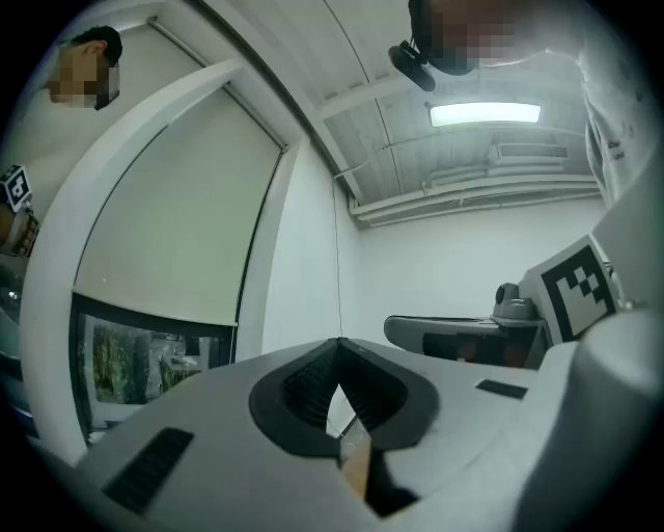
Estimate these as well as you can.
closer to viewer point (348,192) vs point (309,303): point (309,303)
lens-to-point (368,239) distance: 7.3 feet
point (427,239) depth: 6.0 feet
